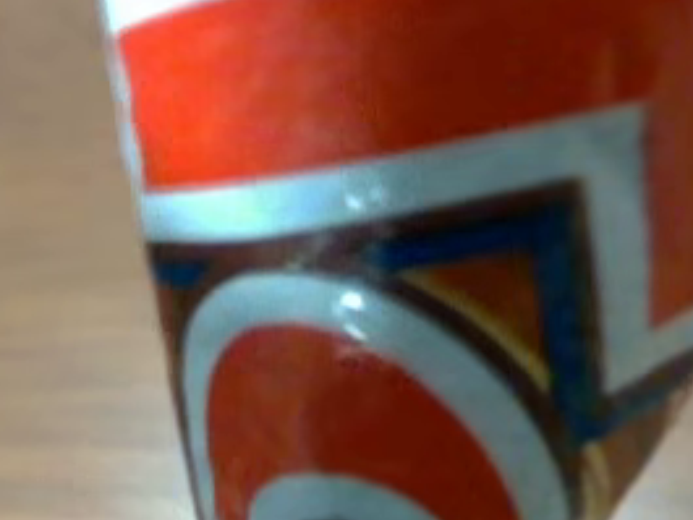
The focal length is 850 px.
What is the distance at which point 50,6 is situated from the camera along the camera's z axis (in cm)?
16.8

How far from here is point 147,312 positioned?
0.17 m

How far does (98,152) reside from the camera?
171mm

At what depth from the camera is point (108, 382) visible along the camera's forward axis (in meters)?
0.18

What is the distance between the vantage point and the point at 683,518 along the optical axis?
0.17 m

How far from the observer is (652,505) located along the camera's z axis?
168mm

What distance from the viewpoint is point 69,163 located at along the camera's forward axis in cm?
17.2

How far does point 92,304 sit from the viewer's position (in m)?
0.18
